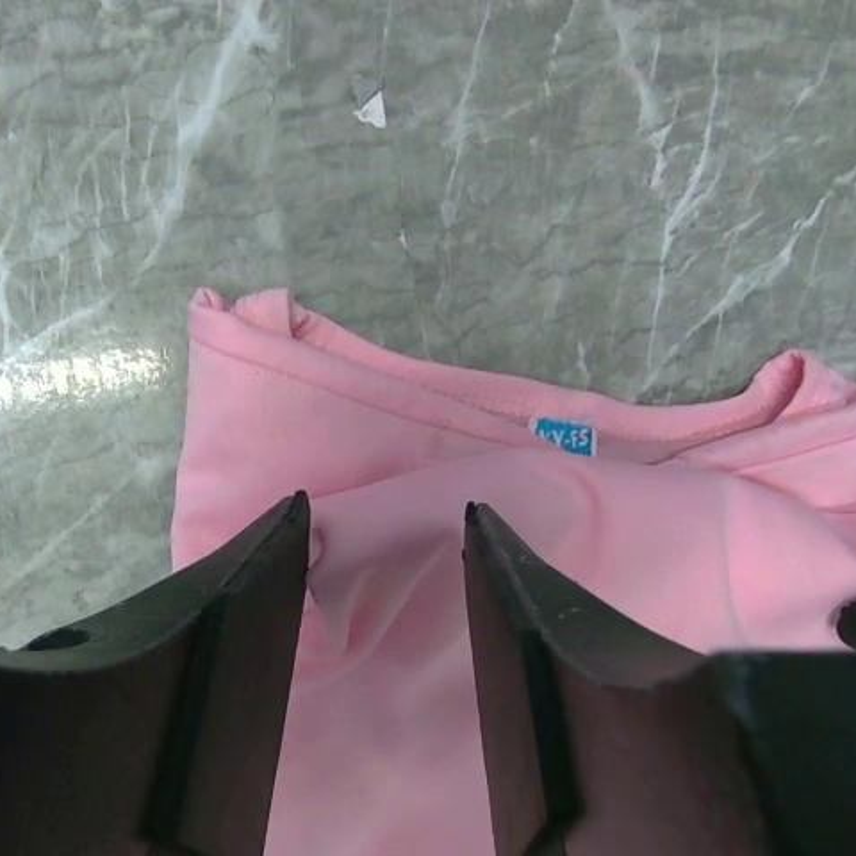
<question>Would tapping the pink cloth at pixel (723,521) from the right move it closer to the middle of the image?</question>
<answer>yes</answer>
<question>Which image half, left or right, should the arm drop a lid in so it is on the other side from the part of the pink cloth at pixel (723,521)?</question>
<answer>left</answer>
